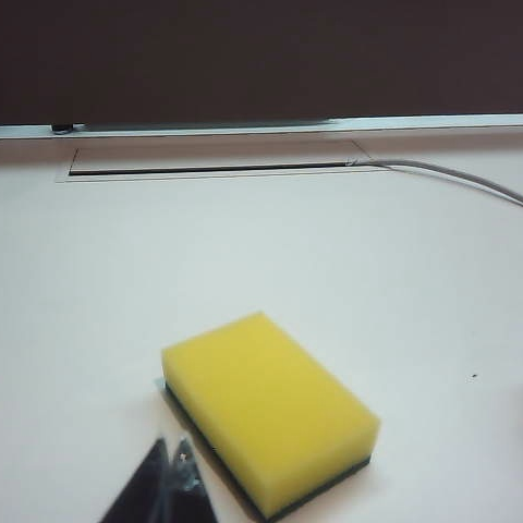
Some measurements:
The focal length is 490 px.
Measured from the fingertips, the sponge is 15.7 centimeters away.
